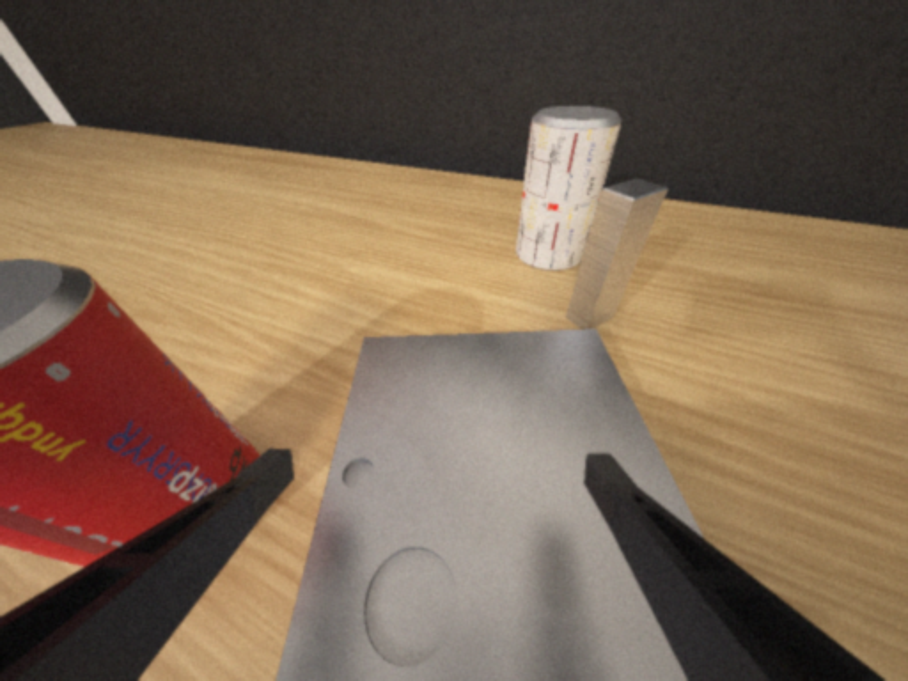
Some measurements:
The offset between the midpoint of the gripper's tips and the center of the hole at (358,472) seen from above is 1.7 inches.
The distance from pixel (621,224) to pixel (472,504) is 6.8 inches.
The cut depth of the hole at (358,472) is 0.2 inches.
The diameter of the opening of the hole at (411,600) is 1.3 inches.
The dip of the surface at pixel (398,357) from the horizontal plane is 0°.
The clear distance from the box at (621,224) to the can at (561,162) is 2.0 inches.
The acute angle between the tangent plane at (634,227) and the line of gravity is 1°.
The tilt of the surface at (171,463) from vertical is 0°.
